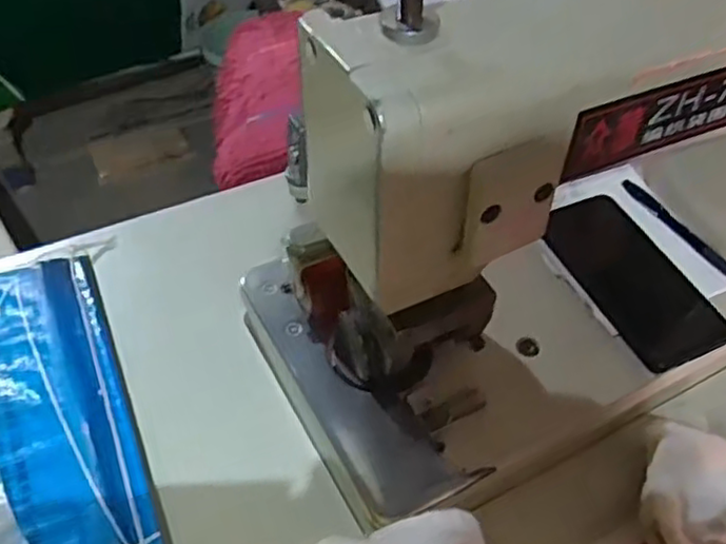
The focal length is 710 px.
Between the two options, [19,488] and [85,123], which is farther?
[85,123]

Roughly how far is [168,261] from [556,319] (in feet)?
1.103

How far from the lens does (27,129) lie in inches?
72.69

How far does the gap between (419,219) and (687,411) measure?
334 millimetres

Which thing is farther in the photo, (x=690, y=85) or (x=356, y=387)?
(x=356, y=387)

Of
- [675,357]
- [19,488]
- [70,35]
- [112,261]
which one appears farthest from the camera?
[70,35]

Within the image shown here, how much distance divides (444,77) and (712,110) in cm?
19.2

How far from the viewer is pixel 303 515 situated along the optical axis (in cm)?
47.7

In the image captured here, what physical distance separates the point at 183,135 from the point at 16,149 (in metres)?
0.410

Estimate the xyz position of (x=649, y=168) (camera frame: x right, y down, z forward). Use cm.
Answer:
(26.3, -9.4, 63.6)

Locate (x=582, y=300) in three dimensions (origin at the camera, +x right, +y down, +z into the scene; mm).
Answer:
(173, 24, 540)

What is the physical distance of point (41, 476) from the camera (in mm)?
476

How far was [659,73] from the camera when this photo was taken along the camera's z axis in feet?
1.172

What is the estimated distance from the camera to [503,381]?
0.487 m

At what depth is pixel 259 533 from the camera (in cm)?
47.2

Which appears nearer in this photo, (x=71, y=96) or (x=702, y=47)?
(x=702, y=47)

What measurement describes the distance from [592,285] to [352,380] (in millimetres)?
279

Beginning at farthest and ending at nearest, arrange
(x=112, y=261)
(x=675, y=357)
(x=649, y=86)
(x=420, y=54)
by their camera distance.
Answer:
(x=112, y=261), (x=675, y=357), (x=649, y=86), (x=420, y=54)

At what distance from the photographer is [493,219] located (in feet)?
1.149

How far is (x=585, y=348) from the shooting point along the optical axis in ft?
1.694

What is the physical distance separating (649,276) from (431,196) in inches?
12.87

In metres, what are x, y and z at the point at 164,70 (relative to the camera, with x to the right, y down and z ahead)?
(-0.503, -0.513, 1.918)

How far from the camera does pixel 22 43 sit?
1.688 metres
